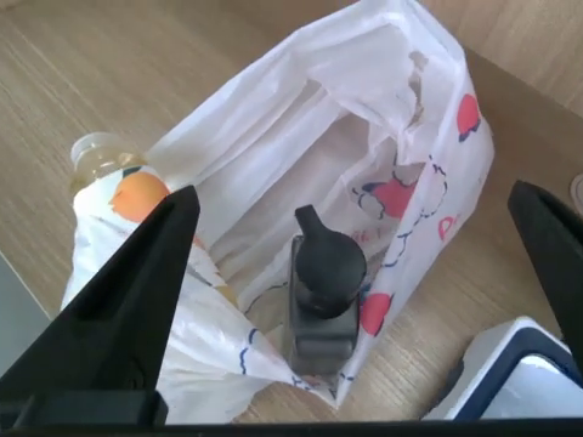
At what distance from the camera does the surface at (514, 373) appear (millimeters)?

approx. 210 mm

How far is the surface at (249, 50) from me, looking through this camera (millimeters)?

approx. 438 mm

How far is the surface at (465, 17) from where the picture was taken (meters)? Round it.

approx. 0.41 m

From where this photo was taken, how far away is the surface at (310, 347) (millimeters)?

approx. 199 mm

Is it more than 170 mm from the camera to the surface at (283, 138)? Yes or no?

yes

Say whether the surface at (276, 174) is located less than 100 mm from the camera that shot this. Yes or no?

no

